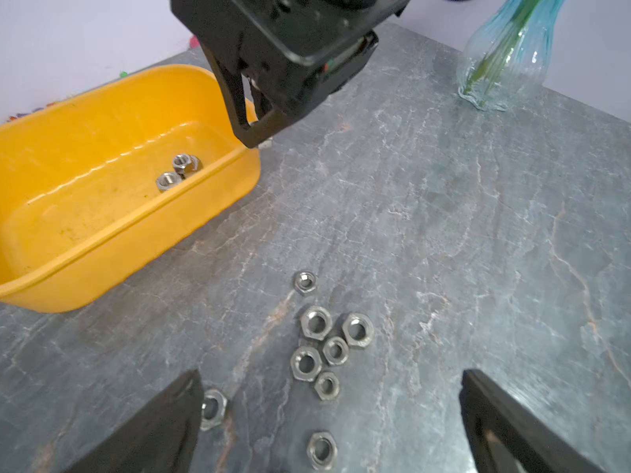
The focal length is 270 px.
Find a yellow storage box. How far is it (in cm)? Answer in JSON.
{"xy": [60, 215], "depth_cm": 25.9}
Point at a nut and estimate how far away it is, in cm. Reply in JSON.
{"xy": [305, 352], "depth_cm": 20.0}
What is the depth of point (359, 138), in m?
0.34
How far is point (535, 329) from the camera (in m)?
0.23
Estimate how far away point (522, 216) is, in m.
0.29
